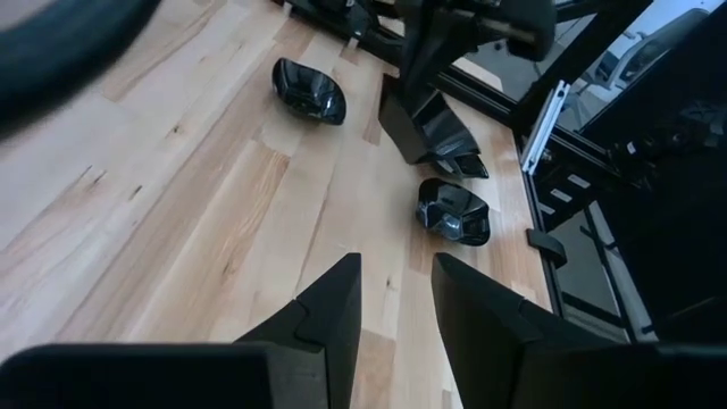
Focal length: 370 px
depth of the point at x=343, y=182 (centimeters): 37.9
depth of the point at x=618, y=28 (centimeters): 50.0
depth of the point at x=645, y=263 (centimeters): 203.7
depth of the point at x=383, y=151 (centimeters): 43.9
